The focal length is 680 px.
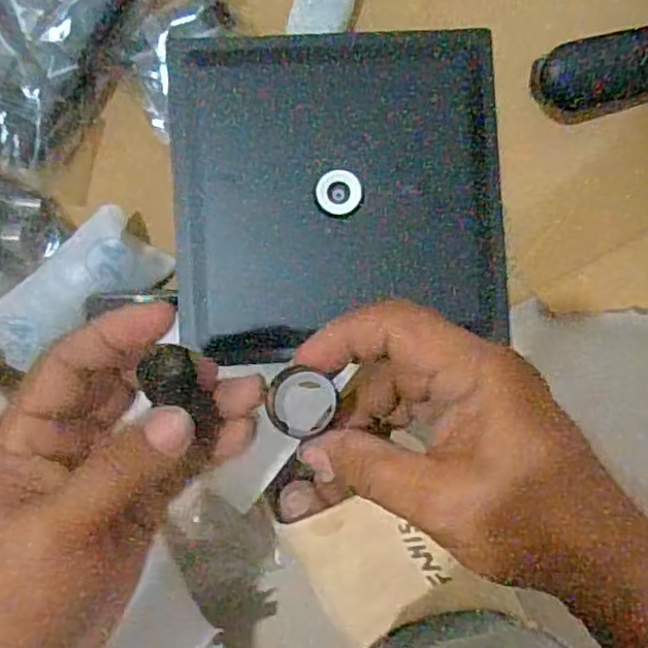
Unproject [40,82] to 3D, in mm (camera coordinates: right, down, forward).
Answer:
(-170, -145, 405)

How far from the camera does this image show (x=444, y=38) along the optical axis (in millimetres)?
413

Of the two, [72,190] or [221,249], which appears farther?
[72,190]

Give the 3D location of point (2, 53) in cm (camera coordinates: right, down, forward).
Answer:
(-19.0, -16.0, 39.9)

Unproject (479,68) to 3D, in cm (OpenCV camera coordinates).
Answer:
(9.4, -15.5, 40.9)

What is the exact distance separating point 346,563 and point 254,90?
286 mm

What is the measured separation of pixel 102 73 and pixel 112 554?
31.1cm

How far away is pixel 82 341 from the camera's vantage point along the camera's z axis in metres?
0.255

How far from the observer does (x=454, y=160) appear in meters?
0.414

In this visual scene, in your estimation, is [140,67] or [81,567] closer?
[81,567]

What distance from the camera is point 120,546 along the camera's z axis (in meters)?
0.254

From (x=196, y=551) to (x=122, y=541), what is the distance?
221 mm

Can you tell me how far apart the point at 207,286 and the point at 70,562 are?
0.643 ft

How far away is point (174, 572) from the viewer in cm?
45.3

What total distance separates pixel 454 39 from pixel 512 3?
0.126 ft

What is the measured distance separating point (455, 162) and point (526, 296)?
96 millimetres

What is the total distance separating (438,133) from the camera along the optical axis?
1.364 ft

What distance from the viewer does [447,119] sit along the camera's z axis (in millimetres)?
414

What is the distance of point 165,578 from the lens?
0.449 m

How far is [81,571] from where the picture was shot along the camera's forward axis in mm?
240

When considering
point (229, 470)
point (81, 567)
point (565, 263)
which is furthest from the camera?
point (565, 263)

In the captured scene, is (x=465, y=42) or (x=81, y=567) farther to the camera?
(x=465, y=42)

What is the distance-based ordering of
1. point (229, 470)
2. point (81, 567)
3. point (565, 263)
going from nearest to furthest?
point (81, 567) < point (229, 470) < point (565, 263)
